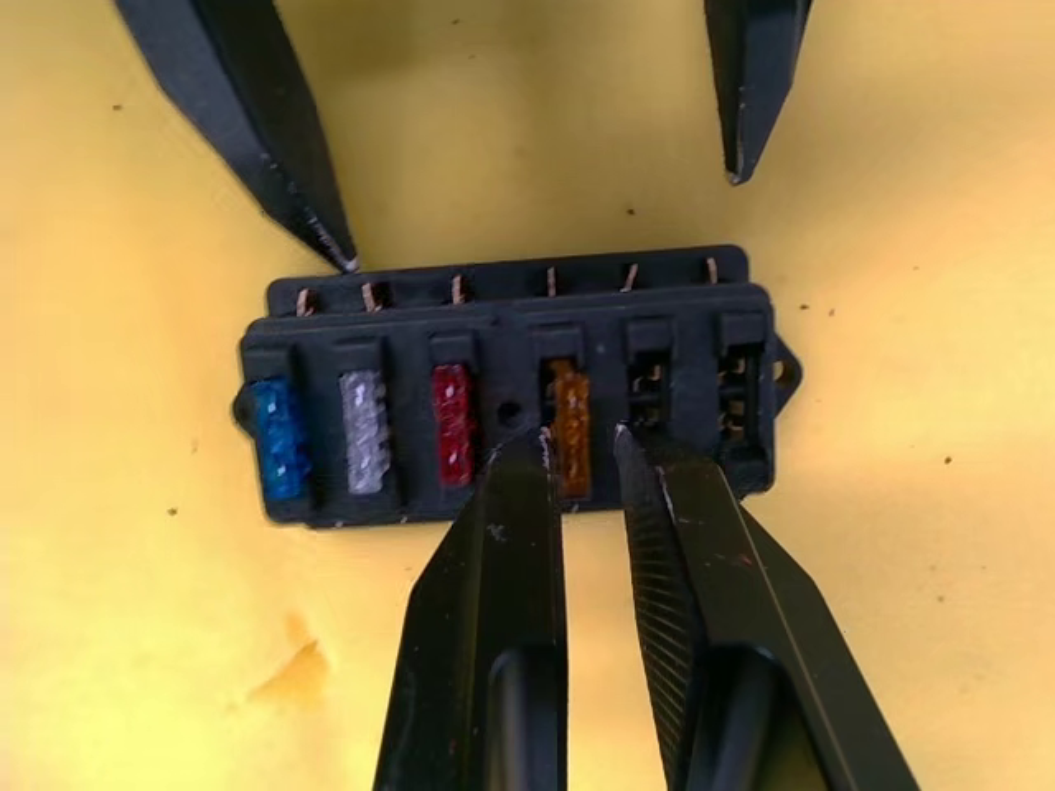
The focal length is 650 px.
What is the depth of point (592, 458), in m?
0.111
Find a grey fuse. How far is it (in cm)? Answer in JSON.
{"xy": [365, 432], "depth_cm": 10.7}
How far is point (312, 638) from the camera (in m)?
0.143
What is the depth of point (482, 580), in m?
0.064
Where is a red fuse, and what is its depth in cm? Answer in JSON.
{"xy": [454, 422], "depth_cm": 10.7}
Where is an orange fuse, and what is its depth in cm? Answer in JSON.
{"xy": [567, 422], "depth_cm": 10.8}
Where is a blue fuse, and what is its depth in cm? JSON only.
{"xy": [277, 439], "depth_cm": 10.7}
